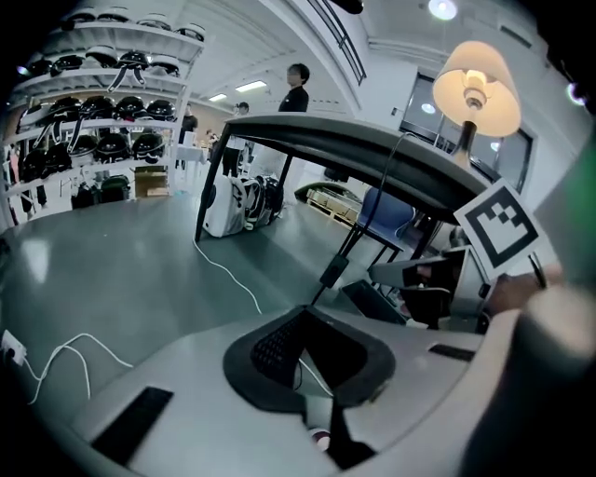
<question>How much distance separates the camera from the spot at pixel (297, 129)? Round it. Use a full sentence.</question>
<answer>The estimated depth of the spot at pixel (297, 129) from the camera is 34 cm.</answer>
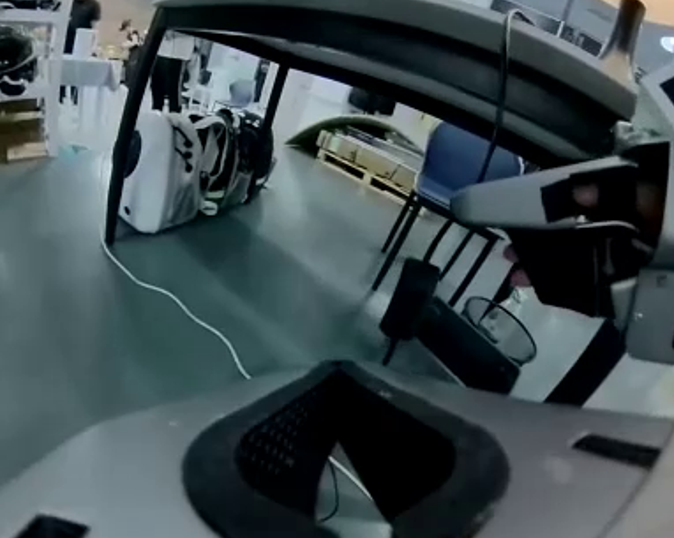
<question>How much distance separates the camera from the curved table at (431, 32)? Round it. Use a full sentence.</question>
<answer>The estimated depth of the curved table at (431, 32) from the camera is 22 cm.</answer>
